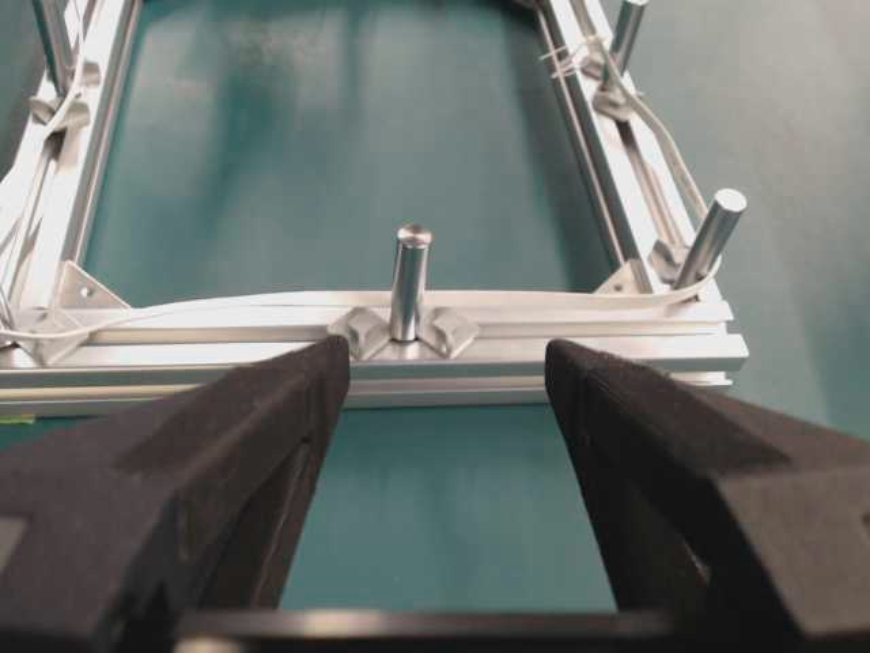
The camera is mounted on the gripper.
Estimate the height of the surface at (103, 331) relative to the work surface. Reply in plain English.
Relative to the work surface, the height of the surface at (103, 331) is 2.6 cm.
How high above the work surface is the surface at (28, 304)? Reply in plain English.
Measured up from the work surface, the surface at (28, 304) is at 2.7 cm.
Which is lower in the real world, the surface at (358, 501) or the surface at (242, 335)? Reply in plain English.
Of the surface at (358, 501) and the surface at (242, 335), the surface at (358, 501) is lower.
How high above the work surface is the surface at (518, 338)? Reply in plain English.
The surface at (518, 338) is 2.5 cm above the work surface.
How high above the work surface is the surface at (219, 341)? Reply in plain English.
The surface at (219, 341) is 2.3 cm above the work surface.
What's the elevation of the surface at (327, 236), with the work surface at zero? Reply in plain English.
The surface at (327, 236) is 0.0 cm above the work surface.
